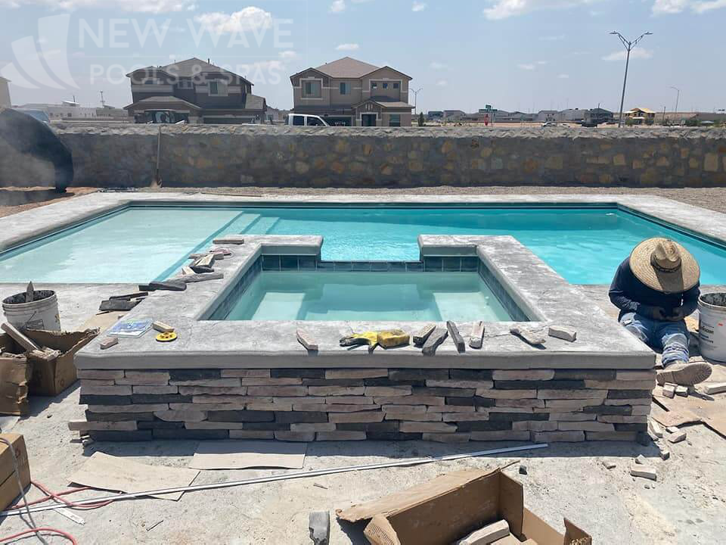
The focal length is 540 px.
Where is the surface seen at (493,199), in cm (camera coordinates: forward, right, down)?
(1221, 294, -164)

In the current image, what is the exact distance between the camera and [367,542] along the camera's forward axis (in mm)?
2754

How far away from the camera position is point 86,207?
1149 cm

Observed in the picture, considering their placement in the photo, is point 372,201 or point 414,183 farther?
point 414,183

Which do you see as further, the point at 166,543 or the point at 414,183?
the point at 414,183

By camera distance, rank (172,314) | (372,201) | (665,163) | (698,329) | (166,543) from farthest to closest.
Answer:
(665,163) > (372,201) > (698,329) > (172,314) > (166,543)

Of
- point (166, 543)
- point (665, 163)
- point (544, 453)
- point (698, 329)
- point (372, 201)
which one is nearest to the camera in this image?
point (166, 543)

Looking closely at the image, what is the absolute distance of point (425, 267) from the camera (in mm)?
7082

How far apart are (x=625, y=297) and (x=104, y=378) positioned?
4.41 metres

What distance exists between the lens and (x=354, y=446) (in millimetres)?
3576

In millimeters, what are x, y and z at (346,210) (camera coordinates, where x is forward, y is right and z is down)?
(12023, -361, -1367)

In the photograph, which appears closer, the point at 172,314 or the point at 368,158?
the point at 172,314

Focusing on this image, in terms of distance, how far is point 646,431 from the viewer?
11.9 ft

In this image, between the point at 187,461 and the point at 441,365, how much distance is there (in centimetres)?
172

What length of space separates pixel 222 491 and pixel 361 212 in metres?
9.29

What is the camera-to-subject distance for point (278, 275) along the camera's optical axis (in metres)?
6.92

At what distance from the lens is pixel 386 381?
140 inches

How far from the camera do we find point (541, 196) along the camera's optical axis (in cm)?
1263

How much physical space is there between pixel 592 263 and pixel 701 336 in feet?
14.9

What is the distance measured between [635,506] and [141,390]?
3.06m

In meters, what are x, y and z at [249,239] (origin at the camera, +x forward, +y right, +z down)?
(6.80, -1.43, -0.41)

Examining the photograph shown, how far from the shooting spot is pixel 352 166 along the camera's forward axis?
14273mm

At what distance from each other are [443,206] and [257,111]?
3688 centimetres
